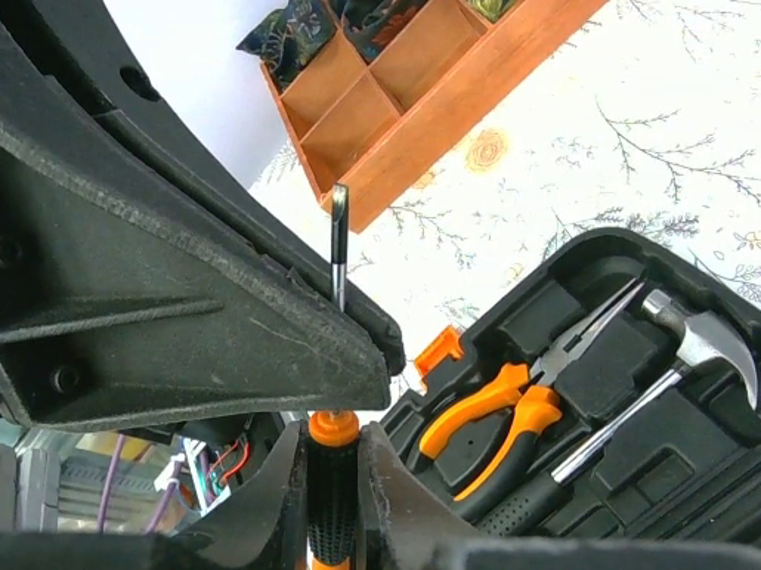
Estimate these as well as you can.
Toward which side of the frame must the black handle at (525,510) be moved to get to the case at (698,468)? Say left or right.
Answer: Right.
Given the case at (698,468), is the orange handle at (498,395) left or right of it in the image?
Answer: Left.
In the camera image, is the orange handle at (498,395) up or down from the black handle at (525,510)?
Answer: Up.
